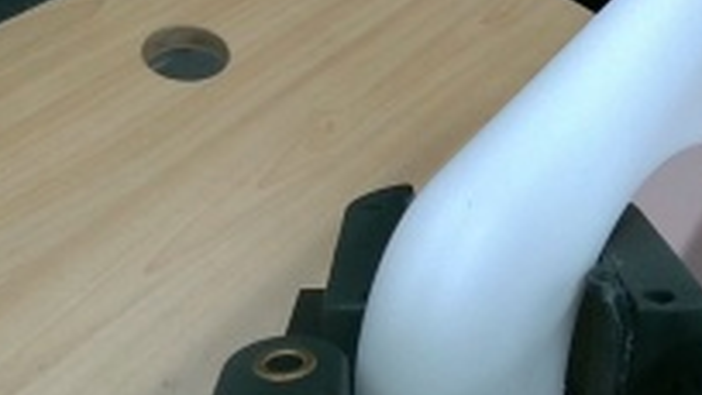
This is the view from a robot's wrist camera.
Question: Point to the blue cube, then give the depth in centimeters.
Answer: no blue cube visible

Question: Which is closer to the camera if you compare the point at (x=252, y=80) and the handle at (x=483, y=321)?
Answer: handle at (x=483, y=321)

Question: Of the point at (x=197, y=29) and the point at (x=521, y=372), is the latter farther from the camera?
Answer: no

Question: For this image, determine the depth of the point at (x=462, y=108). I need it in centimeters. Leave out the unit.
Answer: 47.2

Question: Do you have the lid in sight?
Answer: no

